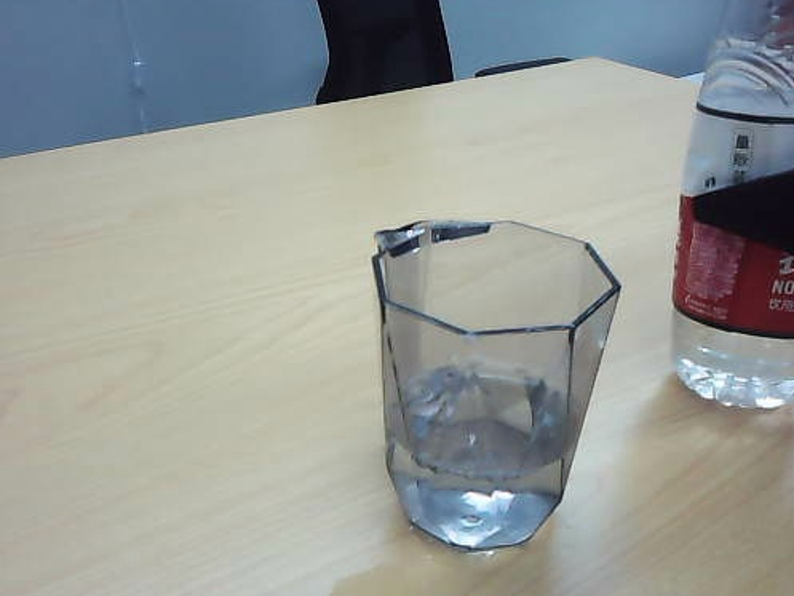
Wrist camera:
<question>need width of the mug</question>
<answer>70 mm.</answer>
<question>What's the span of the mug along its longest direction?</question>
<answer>121 mm.</answer>
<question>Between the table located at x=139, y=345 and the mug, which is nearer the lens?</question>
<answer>The mug.</answer>
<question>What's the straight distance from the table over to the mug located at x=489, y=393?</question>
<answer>236 mm.</answer>
